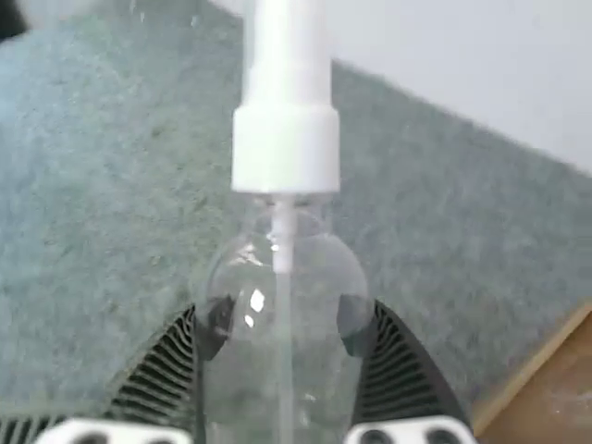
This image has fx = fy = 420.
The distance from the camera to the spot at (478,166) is 405 mm.
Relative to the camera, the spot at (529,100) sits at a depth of 408 mm.
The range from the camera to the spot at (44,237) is 340 mm.
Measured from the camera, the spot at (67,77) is 457 mm away.
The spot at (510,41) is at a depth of 385 mm.
